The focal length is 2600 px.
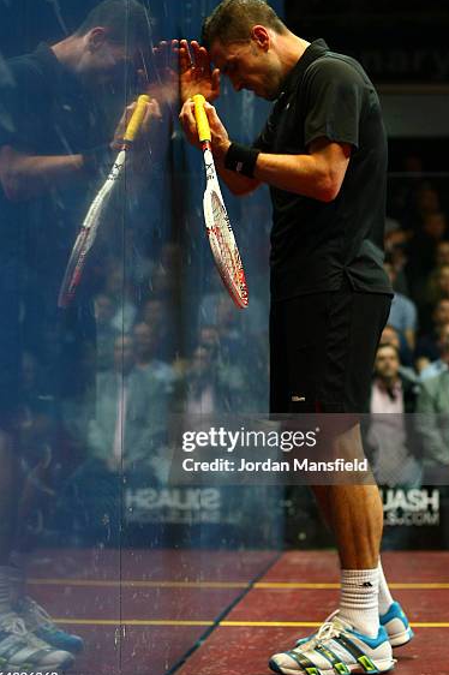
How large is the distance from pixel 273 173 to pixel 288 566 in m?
4.96

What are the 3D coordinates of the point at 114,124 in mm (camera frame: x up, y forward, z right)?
(333, 4050, -171)

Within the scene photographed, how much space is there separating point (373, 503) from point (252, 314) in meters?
3.27

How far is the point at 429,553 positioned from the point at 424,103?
2982 mm

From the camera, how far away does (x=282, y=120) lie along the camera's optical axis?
543cm

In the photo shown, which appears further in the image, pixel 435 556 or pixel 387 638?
pixel 435 556

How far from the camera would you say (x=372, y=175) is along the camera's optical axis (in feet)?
17.6

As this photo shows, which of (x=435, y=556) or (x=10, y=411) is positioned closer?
(x=10, y=411)

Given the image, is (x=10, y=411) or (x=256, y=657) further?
(x=256, y=657)

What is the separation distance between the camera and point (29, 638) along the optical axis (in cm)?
334

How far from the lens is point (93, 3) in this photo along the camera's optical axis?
3.73 metres

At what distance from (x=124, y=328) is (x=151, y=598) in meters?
0.84

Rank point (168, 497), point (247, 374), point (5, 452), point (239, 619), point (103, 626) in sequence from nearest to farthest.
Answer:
point (5, 452)
point (103, 626)
point (168, 497)
point (239, 619)
point (247, 374)

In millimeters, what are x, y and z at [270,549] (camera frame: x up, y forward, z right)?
(-843, 10330, 184)

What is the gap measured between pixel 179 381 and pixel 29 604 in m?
2.12

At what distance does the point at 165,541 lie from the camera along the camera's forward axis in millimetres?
5188

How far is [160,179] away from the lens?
491 centimetres

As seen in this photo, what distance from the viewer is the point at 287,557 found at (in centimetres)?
1066

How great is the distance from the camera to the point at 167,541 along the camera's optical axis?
17.2ft

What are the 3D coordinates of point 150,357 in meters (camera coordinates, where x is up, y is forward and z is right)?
(-0.04, 4.77, -0.14)

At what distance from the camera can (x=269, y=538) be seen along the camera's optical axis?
10.3 meters

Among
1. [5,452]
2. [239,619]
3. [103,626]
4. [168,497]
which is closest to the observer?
[5,452]

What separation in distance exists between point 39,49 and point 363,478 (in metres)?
2.13
